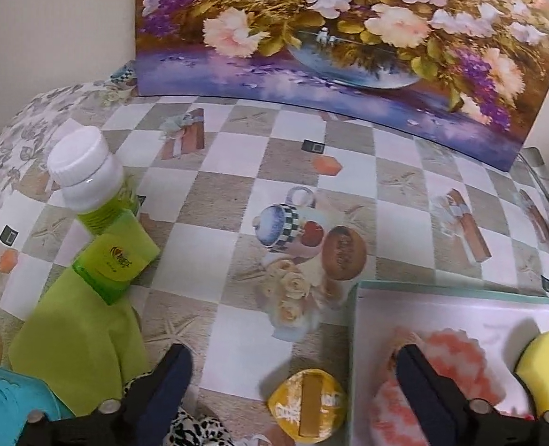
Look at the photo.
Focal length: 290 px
[request] Looking at this photo, what's the depth of the flower painting at (353, 36)?
1: 0.29 m 2: 0.17 m
[reply] 1: 0.29 m
[request] Distance to the white-capped green bottle at (91, 186) exceeds distance to the orange-and-white cloth at (449, 357) by how much?
1: 0.10 m 2: 0.05 m
[reply] 2: 0.05 m
[request] Which has the lower depth value, the point at (195, 183) or the green tissue pack at (120, 261)?
1: the green tissue pack at (120, 261) 2: the point at (195, 183)
[reply] 1: the green tissue pack at (120, 261)
[request] The green-rimmed tray at (351, 323) — depth?
1: 0.56 m 2: 0.18 m 3: 0.32 m 4: 0.97 m
[reply] 2: 0.18 m
[request] Guess how far the green cloth at (77, 342) is from the lens.
1: 0.35 m 2: 0.19 m
[reply] 2: 0.19 m
[request] Report the depth value at the point at (452, 303).
1: 0.15 m 2: 0.21 m 3: 0.31 m 4: 0.10 m
[reply] 2: 0.21 m
